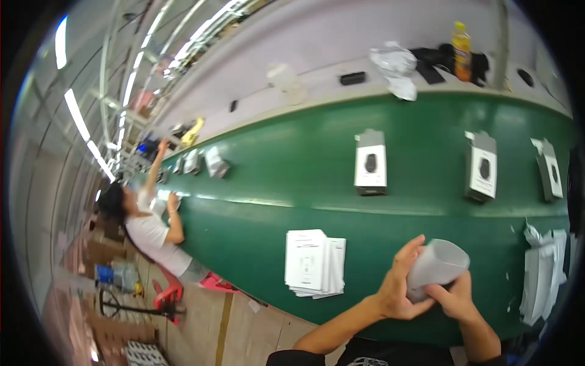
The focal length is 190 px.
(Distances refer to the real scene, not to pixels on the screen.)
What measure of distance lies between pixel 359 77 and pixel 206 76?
38.13 inches

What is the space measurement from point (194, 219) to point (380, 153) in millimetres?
882

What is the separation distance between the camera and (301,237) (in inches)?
17.14

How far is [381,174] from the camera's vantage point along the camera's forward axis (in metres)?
0.40

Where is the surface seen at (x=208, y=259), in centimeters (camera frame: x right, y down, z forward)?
(-43.1, 33.4, 79.6)

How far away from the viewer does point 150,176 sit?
3.999 feet

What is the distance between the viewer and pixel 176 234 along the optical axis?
80.7 centimetres

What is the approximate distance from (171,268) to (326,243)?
1097mm

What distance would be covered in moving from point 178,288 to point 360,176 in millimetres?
2794

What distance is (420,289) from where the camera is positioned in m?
0.21

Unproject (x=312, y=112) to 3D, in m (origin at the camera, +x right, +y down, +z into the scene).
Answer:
(0.064, -0.313, 0.701)

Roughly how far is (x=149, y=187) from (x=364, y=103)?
1703 mm

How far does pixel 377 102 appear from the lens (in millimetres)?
527

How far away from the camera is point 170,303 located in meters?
1.66

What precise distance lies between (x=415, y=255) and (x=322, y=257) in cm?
22.1

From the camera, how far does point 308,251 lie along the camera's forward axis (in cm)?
41.1

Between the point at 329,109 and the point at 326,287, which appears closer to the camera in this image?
the point at 326,287

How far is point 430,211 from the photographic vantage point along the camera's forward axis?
368 millimetres

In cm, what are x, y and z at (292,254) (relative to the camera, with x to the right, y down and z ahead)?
(-0.8, 14.9, 42.9)
